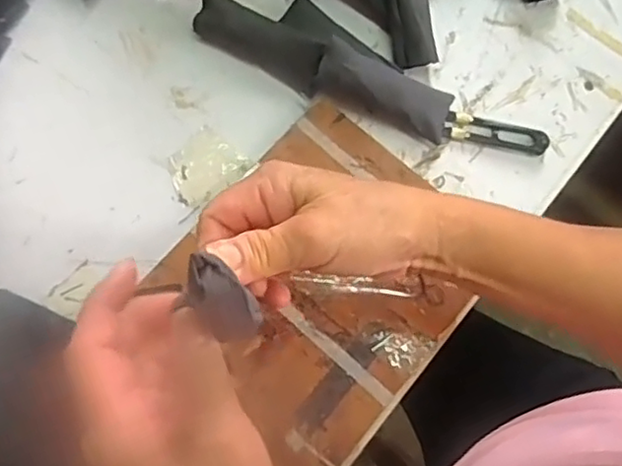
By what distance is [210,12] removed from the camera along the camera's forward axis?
0.483 m

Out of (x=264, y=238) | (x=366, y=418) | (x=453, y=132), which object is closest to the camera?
(x=264, y=238)

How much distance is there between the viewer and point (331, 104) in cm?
47.8

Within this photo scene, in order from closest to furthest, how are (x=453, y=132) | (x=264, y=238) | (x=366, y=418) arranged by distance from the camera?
1. (x=264, y=238)
2. (x=366, y=418)
3. (x=453, y=132)

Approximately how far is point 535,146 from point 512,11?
0.124m

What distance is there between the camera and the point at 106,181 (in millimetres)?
478

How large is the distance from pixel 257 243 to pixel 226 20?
0.259 m

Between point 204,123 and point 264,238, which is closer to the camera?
point 264,238

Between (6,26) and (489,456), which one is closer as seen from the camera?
(489,456)

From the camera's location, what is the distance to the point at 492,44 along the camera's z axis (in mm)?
502

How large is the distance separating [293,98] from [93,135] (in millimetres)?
152

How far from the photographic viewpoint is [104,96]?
49.1cm

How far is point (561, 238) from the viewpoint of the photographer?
1.024ft

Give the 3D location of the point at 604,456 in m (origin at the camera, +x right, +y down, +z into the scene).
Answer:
(0.182, 0.137, 0.399)

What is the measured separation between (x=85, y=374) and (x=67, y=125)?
29.3 centimetres

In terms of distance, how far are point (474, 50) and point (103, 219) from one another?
0.312 meters

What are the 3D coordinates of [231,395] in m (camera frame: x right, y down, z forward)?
(-0.031, 0.063, 0.258)

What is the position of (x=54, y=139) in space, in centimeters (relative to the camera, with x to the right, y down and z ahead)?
(-19.0, -7.1, 48.5)

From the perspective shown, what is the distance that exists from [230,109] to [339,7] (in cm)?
12.5

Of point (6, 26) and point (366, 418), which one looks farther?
point (6, 26)

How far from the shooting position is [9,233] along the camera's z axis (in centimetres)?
46.7

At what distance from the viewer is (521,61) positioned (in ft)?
1.641

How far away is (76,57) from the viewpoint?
0.498 metres
